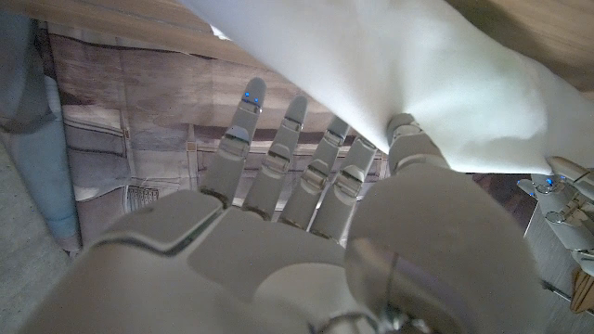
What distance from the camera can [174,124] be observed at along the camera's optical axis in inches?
22.82

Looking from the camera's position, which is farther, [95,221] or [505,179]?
[505,179]

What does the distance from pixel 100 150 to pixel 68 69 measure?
18.7 centimetres

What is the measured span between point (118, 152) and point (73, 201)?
0.161m

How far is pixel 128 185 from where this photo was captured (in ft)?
2.034

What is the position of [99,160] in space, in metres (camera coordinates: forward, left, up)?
(0.568, 0.554, 0.037)

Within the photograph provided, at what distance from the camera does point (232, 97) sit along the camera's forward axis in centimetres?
58.1

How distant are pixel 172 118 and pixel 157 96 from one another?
0.199 ft

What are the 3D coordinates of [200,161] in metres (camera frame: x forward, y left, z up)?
(0.609, 0.298, 0.035)

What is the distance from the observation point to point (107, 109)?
557mm

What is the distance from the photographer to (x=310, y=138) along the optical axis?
2.131 feet

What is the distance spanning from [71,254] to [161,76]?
0.555m

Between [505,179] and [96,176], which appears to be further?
[505,179]

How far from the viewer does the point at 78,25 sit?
441mm

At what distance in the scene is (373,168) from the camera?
0.695 meters

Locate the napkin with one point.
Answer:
(427, 74)

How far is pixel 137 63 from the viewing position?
0.537 metres

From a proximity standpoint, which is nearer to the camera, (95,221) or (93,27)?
(93,27)
